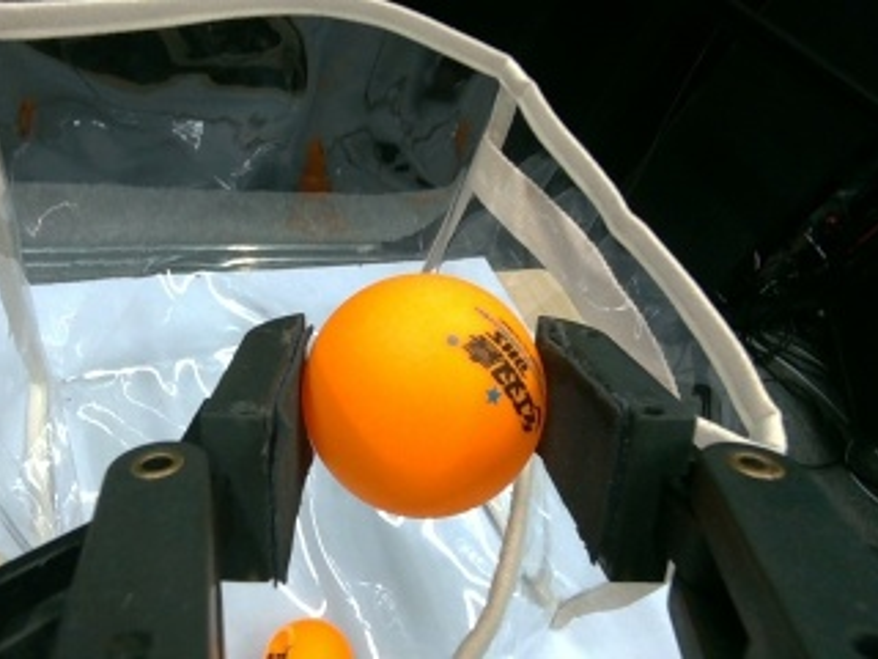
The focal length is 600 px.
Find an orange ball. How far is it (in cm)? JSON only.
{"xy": [423, 394], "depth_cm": 8.4}
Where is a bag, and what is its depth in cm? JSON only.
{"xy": [124, 177], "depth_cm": 28.9}
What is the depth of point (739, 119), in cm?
120.0
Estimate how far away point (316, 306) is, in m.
0.42
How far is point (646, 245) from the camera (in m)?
0.20
